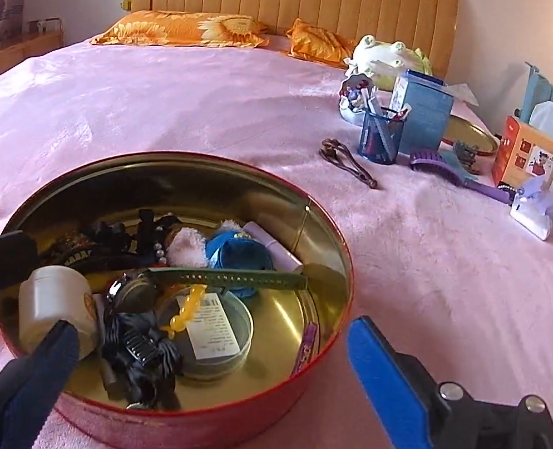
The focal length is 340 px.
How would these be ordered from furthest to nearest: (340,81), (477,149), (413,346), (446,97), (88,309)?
(340,81) > (477,149) > (446,97) > (413,346) > (88,309)

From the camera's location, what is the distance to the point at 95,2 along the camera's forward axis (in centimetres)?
162.6

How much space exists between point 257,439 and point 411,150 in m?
0.65

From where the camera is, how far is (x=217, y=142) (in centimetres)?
53.4

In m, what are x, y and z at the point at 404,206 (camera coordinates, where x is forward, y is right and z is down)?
(0.503, 0.200, -0.028)

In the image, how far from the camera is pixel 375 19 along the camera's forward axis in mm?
1485

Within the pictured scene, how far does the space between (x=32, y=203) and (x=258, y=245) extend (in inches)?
7.60

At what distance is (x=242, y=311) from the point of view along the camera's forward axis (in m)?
0.26

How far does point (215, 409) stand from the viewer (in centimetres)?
13.8

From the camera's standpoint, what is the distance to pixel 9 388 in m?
0.06

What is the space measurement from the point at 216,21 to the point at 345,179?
1.15 meters

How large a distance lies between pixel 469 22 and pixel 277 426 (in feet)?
6.87

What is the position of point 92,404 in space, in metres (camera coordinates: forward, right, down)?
(0.123, -0.081, 0.084)

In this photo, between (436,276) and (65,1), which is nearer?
(436,276)

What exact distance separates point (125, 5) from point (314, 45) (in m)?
1.23

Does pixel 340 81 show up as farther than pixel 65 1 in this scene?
No

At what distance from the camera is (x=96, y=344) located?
0.20 metres

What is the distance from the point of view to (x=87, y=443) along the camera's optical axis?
0.16 meters

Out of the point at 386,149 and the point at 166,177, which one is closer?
the point at 166,177

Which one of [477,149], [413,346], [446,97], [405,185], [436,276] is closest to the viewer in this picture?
[413,346]

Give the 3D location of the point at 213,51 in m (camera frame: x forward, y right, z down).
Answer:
(1.157, -0.215, -0.657)

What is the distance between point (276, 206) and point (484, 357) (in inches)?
11.33

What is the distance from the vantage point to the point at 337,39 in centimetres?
142.3
